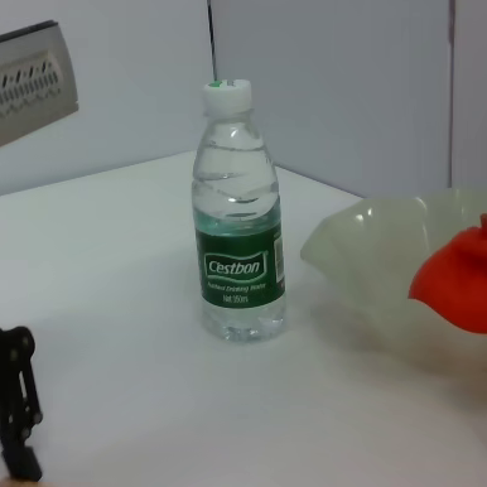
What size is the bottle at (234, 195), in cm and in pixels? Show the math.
True size ≈ 18.2 cm
Edges: (227, 81), (245, 341)
Size in pixels = √((245 − 227)² + (341 − 81)²) = 261 px
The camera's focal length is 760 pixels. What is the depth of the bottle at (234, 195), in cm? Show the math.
Distance = focal length × true size / size in pixels = 760 × 18.2 / 261 = 53.0 cm
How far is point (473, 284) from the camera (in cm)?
47.5
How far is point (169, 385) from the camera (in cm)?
49.6
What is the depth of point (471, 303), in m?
0.469
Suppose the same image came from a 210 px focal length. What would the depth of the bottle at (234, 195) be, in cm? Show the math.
Distance = focal length × true size / size in pixels = 210 × 18.2 / 261 = 14.6 cm
